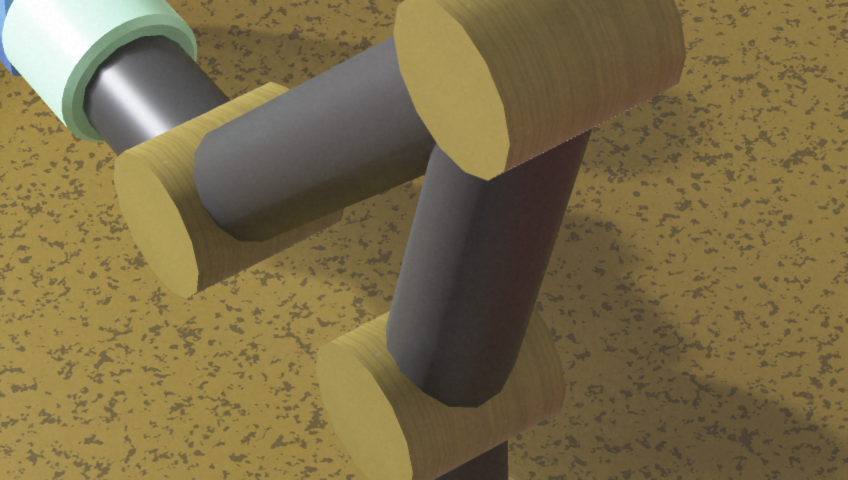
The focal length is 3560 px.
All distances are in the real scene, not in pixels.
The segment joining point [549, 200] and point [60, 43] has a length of 0.3 meters.
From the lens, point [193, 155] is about 1.3 meters away.
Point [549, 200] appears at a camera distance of 1.1 meters.
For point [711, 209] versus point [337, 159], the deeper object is point [711, 209].
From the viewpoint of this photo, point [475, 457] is 1.3 meters away.
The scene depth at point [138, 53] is 1.4 meters.
